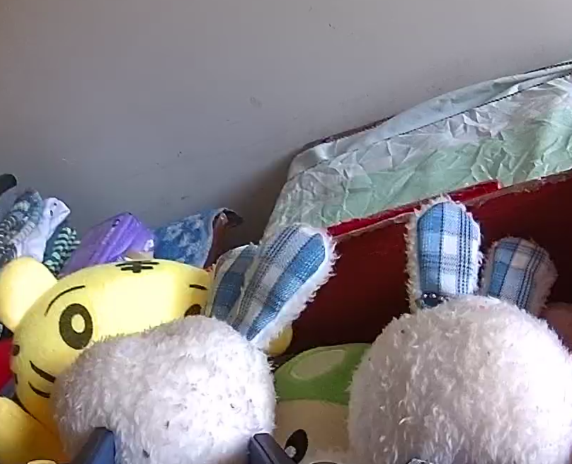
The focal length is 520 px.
Q1. Distance of the spot at pixel (137,304) from the lens?
A1. 23.1 cm

Q2. Distance of the upright white rabbit at pixel (163,392) from the lens?
A2. 14.2 cm

Q3. Distance of the spot at pixel (484,4) from the lens?
A3. 51.8 cm

Q4. Distance of the spot at pixel (330,126) from the lens?
A4. 66.5 cm

Q5. Distance of the spot at pixel (356,436) from the lens?
A5. 15.5 cm

Q6. Distance of the spot at pixel (69,164) from the lens?
A6. 80.4 cm

